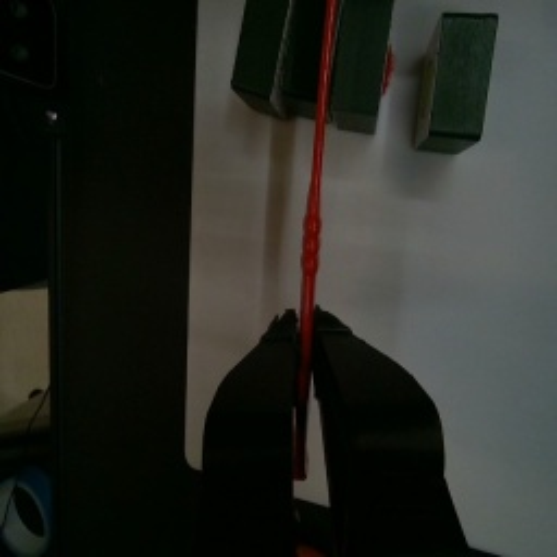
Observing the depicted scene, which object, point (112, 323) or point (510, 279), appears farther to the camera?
point (112, 323)

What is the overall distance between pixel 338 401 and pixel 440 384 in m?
0.128

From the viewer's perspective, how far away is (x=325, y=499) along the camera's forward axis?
0.206 m

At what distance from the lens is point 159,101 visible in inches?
7.86

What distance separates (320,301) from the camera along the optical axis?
192mm

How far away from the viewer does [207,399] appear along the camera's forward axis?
0.697 feet

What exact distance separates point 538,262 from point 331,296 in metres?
0.103

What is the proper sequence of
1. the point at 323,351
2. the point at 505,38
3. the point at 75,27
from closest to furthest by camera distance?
the point at 323,351, the point at 505,38, the point at 75,27

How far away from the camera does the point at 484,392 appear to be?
7.05 inches

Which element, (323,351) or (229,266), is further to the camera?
(229,266)

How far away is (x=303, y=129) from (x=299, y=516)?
0.173 metres

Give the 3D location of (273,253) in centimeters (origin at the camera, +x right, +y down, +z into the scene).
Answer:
(-0.4, -1.1, 19.5)

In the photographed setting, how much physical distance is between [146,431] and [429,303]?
0.186 meters

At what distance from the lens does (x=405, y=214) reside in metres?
0.178

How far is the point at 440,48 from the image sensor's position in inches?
5.26

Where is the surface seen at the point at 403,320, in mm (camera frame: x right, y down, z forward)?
(67, 17, 184)

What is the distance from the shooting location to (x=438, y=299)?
179 mm

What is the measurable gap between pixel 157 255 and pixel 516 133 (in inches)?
7.91

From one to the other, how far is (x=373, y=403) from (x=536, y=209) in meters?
0.146

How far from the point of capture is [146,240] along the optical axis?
21.1 centimetres

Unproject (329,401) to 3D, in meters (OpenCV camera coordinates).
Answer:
(0.013, 0.024, 0.090)

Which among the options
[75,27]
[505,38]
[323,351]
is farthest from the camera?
[75,27]
